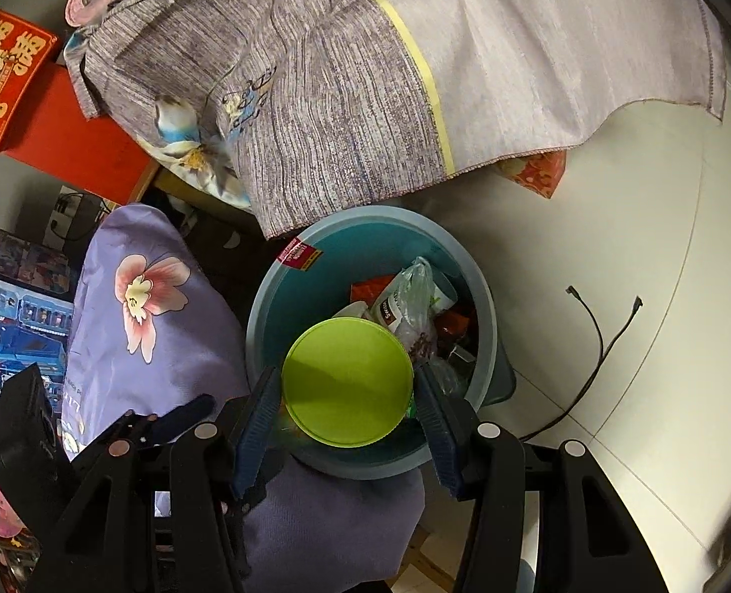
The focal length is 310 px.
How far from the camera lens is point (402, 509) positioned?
20.9 cm

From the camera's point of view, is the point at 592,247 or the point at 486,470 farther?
the point at 592,247

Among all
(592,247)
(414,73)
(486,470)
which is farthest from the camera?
(592,247)

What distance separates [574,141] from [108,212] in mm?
994

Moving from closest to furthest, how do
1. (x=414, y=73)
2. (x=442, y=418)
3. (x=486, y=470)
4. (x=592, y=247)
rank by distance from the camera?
(x=486, y=470), (x=442, y=418), (x=414, y=73), (x=592, y=247)

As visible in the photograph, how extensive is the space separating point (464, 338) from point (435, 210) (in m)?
0.49

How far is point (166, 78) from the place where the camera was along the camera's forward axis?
12.04 inches

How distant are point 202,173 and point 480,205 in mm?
599

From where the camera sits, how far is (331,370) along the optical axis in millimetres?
124

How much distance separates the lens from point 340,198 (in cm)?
28.7

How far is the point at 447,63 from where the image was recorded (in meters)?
0.22

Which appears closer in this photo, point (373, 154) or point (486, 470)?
point (486, 470)

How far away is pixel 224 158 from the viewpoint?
1.529 feet

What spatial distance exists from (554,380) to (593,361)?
9.2cm

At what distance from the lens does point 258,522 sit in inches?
6.68

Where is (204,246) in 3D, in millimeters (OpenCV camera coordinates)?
(-372, -118, 637)

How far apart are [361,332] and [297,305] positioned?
0.756ft

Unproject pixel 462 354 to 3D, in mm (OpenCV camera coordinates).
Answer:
(98, 58, 295)

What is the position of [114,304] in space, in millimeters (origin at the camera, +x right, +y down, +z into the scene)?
(-377, 13, 349)

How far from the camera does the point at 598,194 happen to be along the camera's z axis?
1.747 feet

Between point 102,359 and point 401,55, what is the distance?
63.0cm

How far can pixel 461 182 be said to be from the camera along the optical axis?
71.3cm

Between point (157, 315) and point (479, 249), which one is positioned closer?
point (157, 315)
